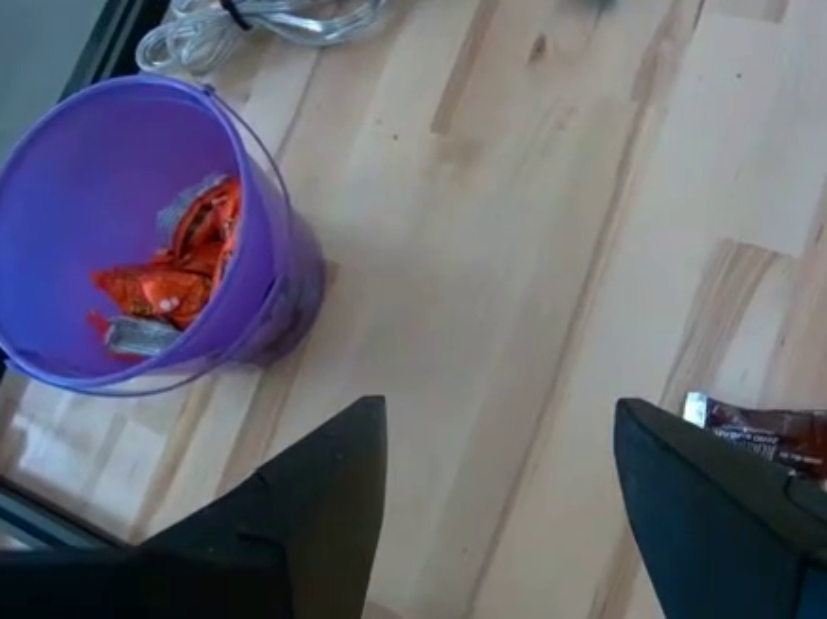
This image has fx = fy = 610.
The TCP must translate sideways to align with the purple cup at (133, 236), by 0.195 metres to the left.
The fingertips would draw level with the brown candy at (771, 434) after a forward move of 0.157 metres.
Seen from the hand camera, aiming at the brown candy at (771, 434) calls for a shift down.
Measured sideways from the fingers, the position of the brown candy at (771, 434) is 0.144 metres to the right.
